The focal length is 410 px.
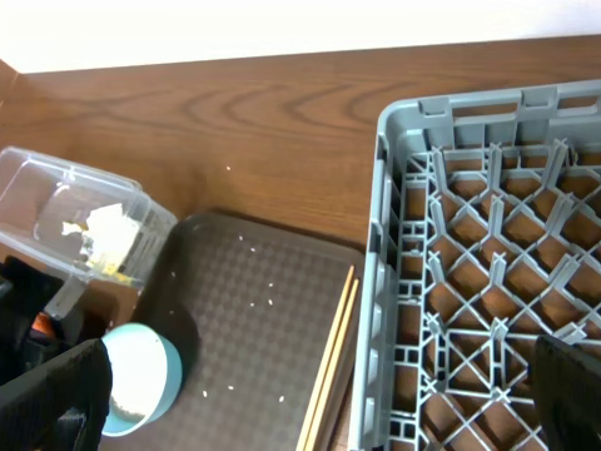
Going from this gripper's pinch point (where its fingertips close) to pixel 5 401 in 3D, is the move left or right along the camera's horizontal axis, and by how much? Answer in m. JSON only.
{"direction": "left", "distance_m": 0.052}

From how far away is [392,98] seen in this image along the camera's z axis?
0.537m

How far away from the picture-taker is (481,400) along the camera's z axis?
1.190ft

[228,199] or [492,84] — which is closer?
[492,84]

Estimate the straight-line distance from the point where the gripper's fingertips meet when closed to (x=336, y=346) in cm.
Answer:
35.5

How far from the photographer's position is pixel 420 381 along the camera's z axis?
38.2cm

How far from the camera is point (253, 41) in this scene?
64.1cm

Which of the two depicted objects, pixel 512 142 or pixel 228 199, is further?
pixel 228 199

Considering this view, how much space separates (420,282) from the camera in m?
0.417

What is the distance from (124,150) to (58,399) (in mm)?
692

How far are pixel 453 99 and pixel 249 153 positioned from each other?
30.4cm

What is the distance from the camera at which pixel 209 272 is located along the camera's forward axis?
0.537m

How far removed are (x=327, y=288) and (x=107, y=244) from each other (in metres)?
0.318

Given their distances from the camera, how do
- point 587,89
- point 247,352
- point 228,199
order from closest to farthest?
point 587,89
point 247,352
point 228,199

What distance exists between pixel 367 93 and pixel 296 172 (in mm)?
148

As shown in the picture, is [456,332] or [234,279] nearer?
[456,332]

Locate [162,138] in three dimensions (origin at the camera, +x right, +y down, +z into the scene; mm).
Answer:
(-226, -143, 678)

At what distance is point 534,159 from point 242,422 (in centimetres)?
42.5

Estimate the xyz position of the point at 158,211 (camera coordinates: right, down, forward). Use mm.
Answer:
(-187, -19, 549)

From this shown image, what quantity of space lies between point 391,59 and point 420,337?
0.381m

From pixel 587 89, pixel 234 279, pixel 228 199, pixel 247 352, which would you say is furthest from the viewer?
pixel 228 199

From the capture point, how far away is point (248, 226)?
1.770 feet

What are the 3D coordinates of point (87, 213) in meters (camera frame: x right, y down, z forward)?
(-0.341, -0.019, 0.670)

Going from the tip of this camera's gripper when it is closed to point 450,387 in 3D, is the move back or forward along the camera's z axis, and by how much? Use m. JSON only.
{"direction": "forward", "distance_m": 0.281}

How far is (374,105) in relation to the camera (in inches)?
21.40

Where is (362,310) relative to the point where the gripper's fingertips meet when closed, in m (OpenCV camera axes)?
(0.048, 0.038, 0.250)

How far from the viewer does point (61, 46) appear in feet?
2.641
